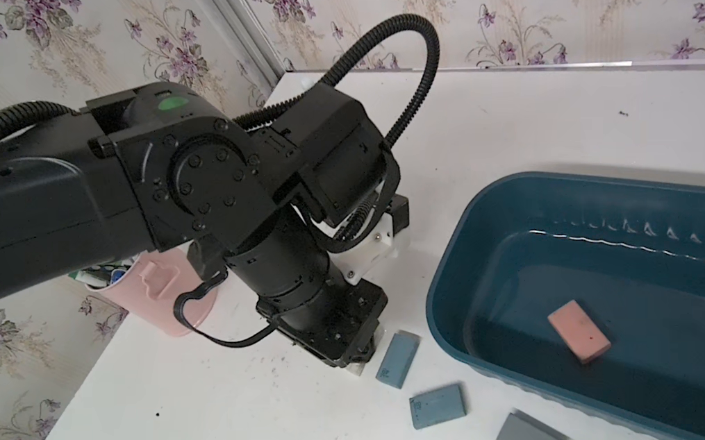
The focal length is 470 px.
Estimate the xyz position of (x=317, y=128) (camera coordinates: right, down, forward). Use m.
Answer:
(-0.021, -0.050, 0.296)

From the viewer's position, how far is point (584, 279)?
0.384 m

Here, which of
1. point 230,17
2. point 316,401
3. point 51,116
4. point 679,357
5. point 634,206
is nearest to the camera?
point 51,116

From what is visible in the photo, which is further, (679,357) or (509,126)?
(509,126)

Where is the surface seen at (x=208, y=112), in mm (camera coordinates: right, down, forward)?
(-73, -49, 248)

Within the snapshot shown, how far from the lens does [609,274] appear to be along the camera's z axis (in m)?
0.377

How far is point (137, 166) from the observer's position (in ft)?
0.743

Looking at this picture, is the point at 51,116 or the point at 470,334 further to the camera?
the point at 470,334

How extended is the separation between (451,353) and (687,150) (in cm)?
27.7

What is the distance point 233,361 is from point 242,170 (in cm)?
32.5

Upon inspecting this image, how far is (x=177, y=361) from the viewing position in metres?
0.557

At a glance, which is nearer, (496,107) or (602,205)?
(602,205)

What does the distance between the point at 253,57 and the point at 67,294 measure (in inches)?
17.83

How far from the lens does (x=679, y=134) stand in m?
0.428

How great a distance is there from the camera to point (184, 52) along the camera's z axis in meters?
0.755

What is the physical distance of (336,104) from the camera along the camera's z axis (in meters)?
0.305

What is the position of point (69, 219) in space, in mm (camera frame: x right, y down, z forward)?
(-128, 1, 217)

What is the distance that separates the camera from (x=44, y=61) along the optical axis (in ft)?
2.026

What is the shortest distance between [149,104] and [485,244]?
0.951ft

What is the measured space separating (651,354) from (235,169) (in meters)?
0.314

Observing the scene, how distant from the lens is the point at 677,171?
409 mm

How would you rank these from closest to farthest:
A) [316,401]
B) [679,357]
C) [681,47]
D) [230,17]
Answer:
1. [679,357]
2. [316,401]
3. [681,47]
4. [230,17]

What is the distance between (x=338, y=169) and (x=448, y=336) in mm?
159
